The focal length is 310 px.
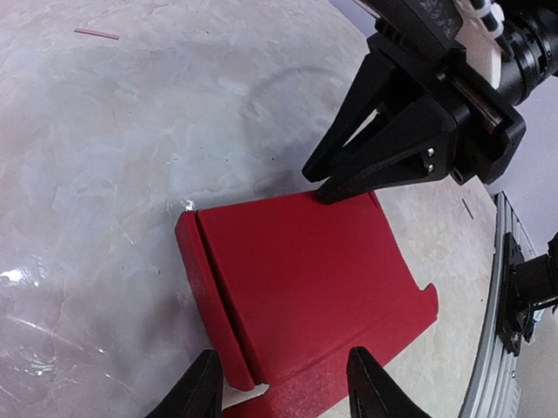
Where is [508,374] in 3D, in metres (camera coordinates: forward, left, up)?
(0.262, -0.276, -0.200)

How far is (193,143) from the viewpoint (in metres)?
0.174

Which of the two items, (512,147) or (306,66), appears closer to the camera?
(512,147)

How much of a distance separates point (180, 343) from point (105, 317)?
1.41 inches

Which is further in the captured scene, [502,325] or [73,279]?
[502,325]

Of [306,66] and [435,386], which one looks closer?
[435,386]

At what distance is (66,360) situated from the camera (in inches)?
3.81

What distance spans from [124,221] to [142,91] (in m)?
0.087

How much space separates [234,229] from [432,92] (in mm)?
108

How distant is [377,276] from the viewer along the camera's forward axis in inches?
6.38

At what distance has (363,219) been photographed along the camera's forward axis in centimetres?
17.7

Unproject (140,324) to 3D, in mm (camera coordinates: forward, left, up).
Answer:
(121, 62, -51)

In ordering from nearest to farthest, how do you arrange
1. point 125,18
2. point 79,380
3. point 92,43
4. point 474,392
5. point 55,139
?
point 79,380 → point 55,139 → point 92,43 → point 125,18 → point 474,392

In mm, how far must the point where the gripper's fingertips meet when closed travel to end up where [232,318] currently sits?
34

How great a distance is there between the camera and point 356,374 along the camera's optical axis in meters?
0.083

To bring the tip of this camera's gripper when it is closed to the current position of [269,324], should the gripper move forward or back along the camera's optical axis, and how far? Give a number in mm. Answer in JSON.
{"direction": "forward", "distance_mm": 28}

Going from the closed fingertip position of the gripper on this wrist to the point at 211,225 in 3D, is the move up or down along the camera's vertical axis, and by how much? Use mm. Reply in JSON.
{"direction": "up", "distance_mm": 43}

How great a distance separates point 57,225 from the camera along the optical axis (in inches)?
4.60

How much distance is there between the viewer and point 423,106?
121 mm

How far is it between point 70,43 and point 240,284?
0.629 feet

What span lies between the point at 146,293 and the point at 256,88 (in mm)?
169

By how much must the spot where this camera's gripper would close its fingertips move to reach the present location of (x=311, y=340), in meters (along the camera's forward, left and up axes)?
(0.032, -0.013, -0.007)

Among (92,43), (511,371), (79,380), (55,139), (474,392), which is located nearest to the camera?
(79,380)

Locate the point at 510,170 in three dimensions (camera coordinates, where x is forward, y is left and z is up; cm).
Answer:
(45.2, -42.2, 7.2)

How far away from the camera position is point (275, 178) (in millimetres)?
197

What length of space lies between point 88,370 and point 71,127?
0.123 meters

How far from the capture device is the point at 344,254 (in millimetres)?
158
